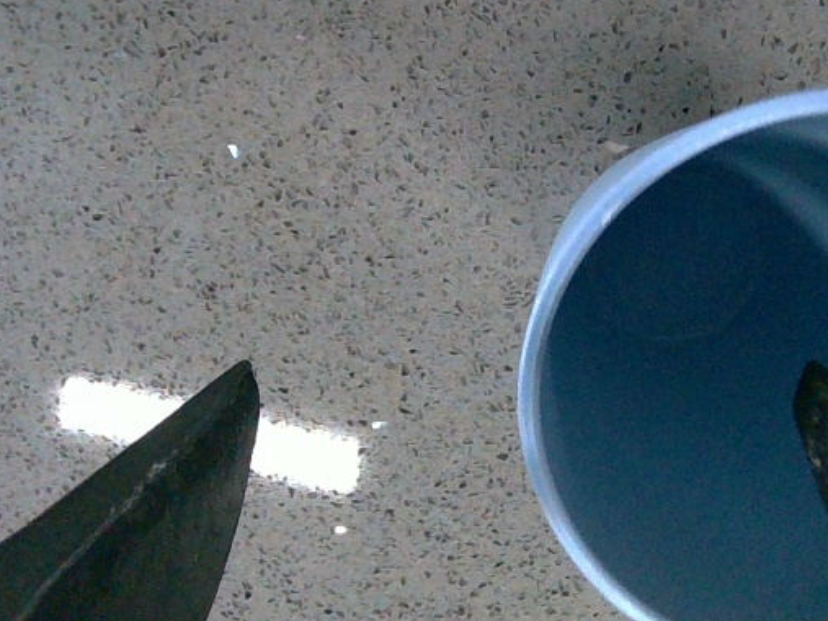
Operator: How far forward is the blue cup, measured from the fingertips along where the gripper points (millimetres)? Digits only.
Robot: 66
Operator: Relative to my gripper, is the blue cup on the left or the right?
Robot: right
